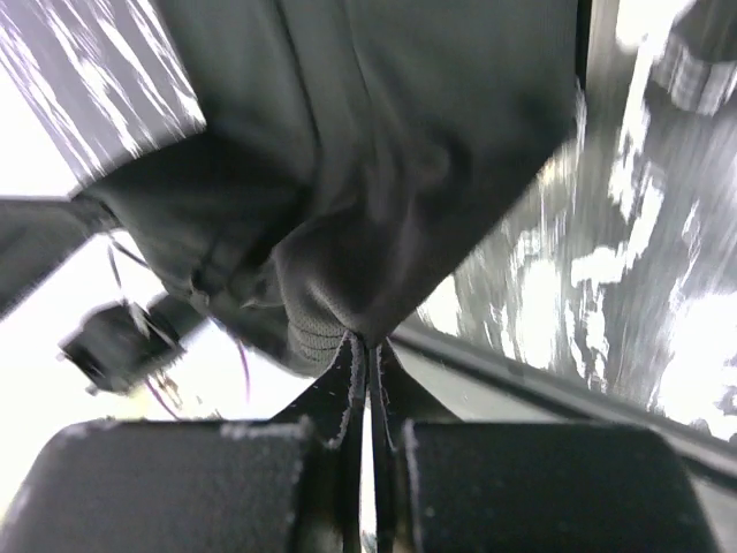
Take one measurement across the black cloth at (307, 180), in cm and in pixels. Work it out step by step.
Real size ≈ 20.9 cm
Edges: (100, 180), (530, 180)
Size in the image = 530 - 100 = 430 px
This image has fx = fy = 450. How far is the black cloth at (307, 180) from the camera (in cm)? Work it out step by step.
Depth = focal length * real size / size in the image = 450 * 20.9 / 430 = 21.9 cm
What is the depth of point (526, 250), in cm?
21.5
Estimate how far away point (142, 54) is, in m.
0.319
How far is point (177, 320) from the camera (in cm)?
48.4
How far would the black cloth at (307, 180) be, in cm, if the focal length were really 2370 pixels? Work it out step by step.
Depth = focal length * real size / size in the image = 2370 * 20.9 / 430 = 115.2 cm
